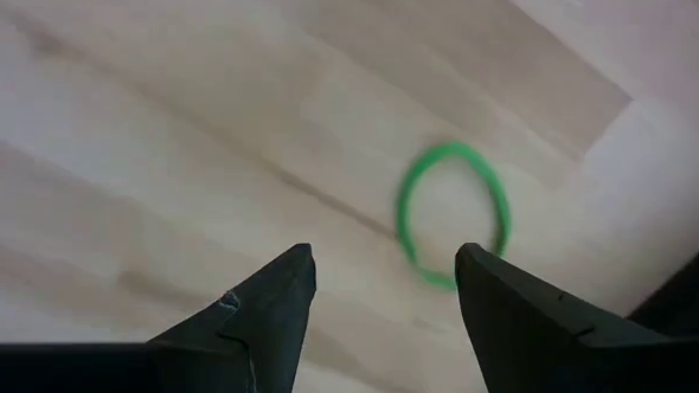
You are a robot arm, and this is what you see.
Prompt: Tell me the distance between the spot at pixel (479, 143) and the spot at pixel (265, 85). Answer in centimetres. Reply in plain English.
Response: The estimated distance from the spot at pixel (265, 85) to the spot at pixel (479, 143) is 8.3 centimetres.

Prompt: Note to self: check how much farther the spot at pixel (539, 276) is from the camera than the spot at pixel (579, 308). Answer in centimetres. Reply in plain English.
Response: The depth of the spot at pixel (539, 276) exceeds that of the spot at pixel (579, 308) by 10.6 centimetres.

Prompt: i need the depth for the spot at pixel (361, 71)
Answer in centimetres. Reply in plain English.
Response: In this image, the depth of the spot at pixel (361, 71) is roughly 13.6 centimetres.

Prompt: What's the depth to the spot at pixel (81, 21), in centimetres? Reply in plain English.
Response: The depth of the spot at pixel (81, 21) is 12.9 centimetres.

Prompt: From this vantage point, how far off is the spot at pixel (218, 220), in centimetres? Reply in plain English.
Response: The spot at pixel (218, 220) sits 16.2 centimetres from the camera.

